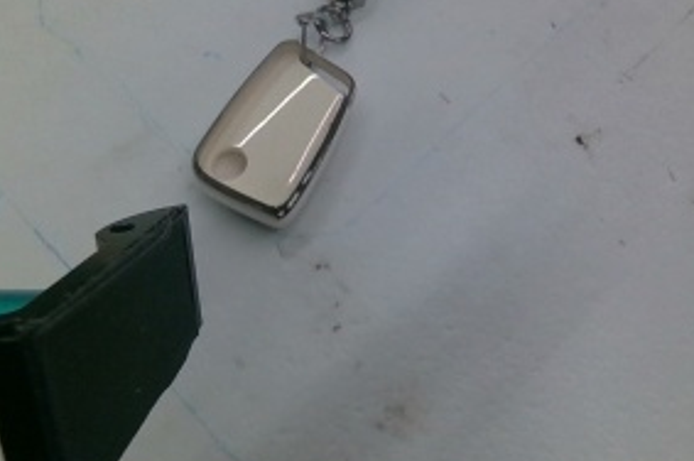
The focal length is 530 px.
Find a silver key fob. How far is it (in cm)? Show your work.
Location: (266, 145)
Edge pixels: (229, 103), (323, 160)
Size in pixels = √((323 - 229)² + (160 - 103)²) = 110 px
Actual size ≈ 4.1 cm
Distance = focal length × actual size / size in pixels = 530 × 4.1 / 110 = 19.8 cm
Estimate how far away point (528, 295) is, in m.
0.19
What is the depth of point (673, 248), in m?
0.20
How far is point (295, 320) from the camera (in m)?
0.18
